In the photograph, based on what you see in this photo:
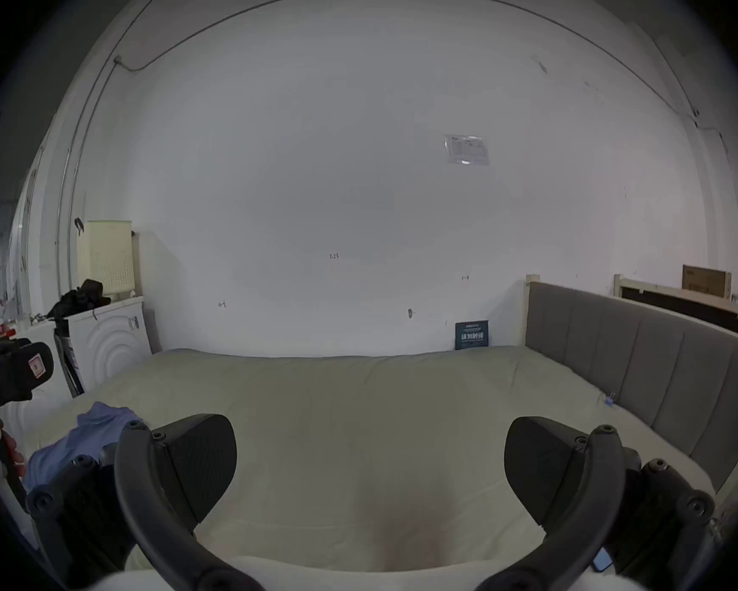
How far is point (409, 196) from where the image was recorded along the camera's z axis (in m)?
1.037

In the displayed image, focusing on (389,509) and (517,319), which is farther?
(517,319)

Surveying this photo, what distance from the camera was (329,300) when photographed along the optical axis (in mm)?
1112

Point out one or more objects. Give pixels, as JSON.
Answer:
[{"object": "shirt", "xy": [85, 436]}]

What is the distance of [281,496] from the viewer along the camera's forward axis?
341mm

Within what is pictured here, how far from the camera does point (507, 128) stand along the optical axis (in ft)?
3.119

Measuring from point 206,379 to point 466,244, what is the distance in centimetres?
129.0

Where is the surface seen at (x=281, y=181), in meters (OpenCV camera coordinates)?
(-0.422, -0.549, 1.035)

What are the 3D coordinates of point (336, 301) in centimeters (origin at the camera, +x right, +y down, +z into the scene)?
(-15.0, 2.6, 111.2)

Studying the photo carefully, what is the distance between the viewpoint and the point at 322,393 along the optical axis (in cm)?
75.4

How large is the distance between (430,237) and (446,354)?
539mm

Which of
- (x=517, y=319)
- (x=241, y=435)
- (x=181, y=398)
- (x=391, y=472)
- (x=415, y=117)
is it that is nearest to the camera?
(x=391, y=472)

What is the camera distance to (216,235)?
1084mm

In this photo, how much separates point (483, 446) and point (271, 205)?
1231 millimetres

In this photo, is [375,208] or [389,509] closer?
[389,509]

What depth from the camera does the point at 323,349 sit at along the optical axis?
1140mm

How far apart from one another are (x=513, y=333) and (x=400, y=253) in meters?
0.721

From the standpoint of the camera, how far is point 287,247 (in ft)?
3.552
